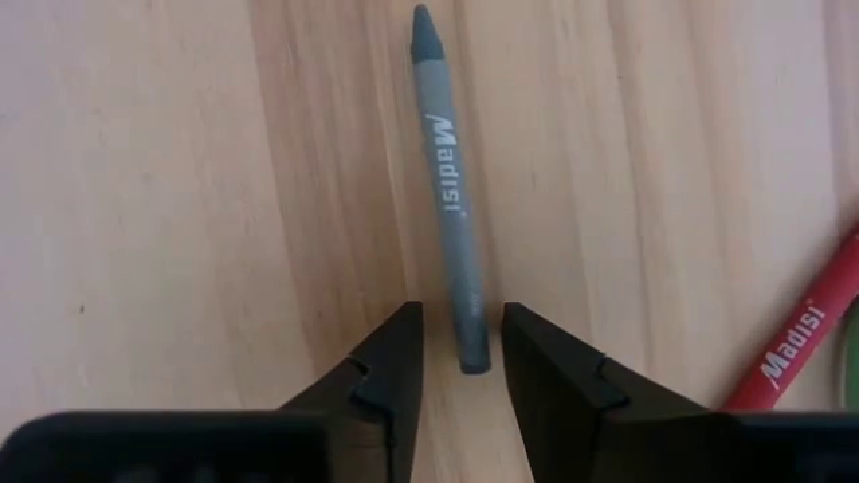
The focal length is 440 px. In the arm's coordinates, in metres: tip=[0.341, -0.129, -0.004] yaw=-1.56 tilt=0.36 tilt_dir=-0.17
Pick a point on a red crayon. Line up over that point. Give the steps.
Red crayon: at (804, 334)
Going straight down, the gripper lands at: (468, 319)
Error right in the image ≈ 0.088 m
Error up in the image ≈ -0.005 m
Image right, in the arm's axes = (cos(yaw), sin(yaw)) = (cos(-1.56), sin(-1.56)) = (0.011, -1.000)
Image up, in the arm's axes = (-sin(yaw), cos(yaw)) = (1.000, 0.011)
Move = error right × image right + error up × image up = 0.088 × (0.011, -1.000) + (-0.005) × (1.000, 0.011) = (-0.004, -0.088) m
New position = tip + move = (0.341, -0.129) + (-0.004, -0.088) = (0.337, -0.217) m
Length of the move = √((-0.004)² + (-0.088)²) = 0.088 m
Lined up to begin with (within 0.02 m)? 0.088 ≥ 0.02, so no
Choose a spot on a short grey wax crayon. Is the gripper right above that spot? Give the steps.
Short grey wax crayon: at (447, 201)
Going straight down, the gripper lands at: (468, 319)
Error right in the image ≈ -0.006 m
Error up in the image ≈ 0.028 m
Image right, in the arm's axes = (cos(yaw), sin(yaw)) = (cos(-1.56), sin(-1.56)) = (0.011, -1.000)
Image up, in the arm's axes = (-sin(yaw), cos(yaw)) = (1.000, 0.011)
Move = error right × image right + error up × image up = -0.006 × (0.011, -1.000) + 0.028 × (1.000, 0.011) = (0.028, 0.006) m
New position = tip + move = (0.341, -0.129) + (0.028, 0.006) = (0.369, -0.123) m
Length of the move = √(0.028² + 0.006²) = 0.029 m
Lined up (within 0.02 m)? 0.029 ≥ 0.02, so no
